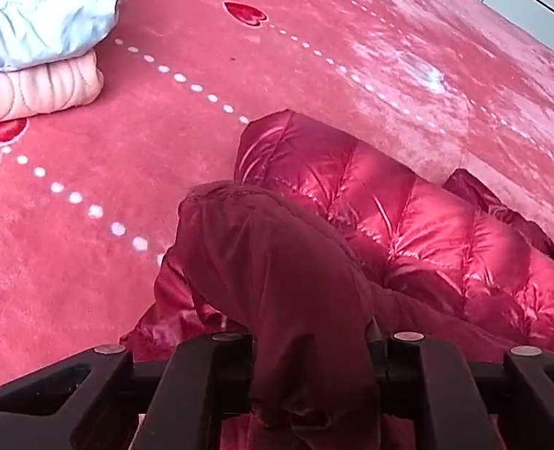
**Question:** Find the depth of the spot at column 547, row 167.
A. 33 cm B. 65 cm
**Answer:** B.

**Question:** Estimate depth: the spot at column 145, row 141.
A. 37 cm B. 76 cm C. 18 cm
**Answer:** A.

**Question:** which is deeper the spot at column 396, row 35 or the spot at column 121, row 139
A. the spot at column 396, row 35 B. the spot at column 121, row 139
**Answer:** A.

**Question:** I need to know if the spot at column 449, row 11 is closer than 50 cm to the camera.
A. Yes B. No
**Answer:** B.

